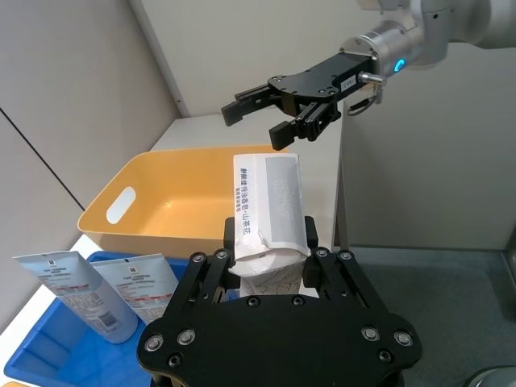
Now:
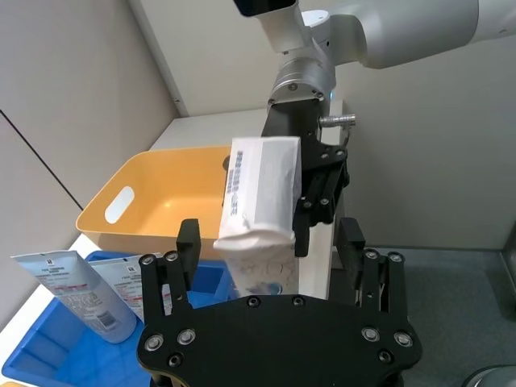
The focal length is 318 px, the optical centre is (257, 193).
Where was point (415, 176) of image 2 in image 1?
[416, 176]
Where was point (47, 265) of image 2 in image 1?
[49, 266]
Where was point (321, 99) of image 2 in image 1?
moved
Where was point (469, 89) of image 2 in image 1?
[470, 89]
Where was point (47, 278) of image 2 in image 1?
[48, 278]
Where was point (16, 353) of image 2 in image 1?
[18, 353]
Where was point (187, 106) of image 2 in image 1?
[188, 106]
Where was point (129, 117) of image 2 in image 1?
[130, 117]
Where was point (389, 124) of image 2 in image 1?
[390, 125]
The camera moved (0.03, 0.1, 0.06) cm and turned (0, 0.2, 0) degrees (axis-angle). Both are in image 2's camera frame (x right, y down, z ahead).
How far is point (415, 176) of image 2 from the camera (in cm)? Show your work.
In image 1: (416, 176)
Lens distortion: small
Corrected for the turn = (416, 176) rotated by (0, -0.2, 0) degrees = (415, 176)
Parallax in x = 415 - 415 = 0 px, too small to triangulate
Depth: about 87.3 cm
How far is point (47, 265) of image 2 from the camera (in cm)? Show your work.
In image 1: (49, 266)
Lens distortion: small
Corrected for the turn = (49, 266) rotated by (0, -0.2, 0) degrees = (47, 266)
Parallax in y = 266 - 265 = 1 px, too small to triangulate
Depth: about 32.3 cm
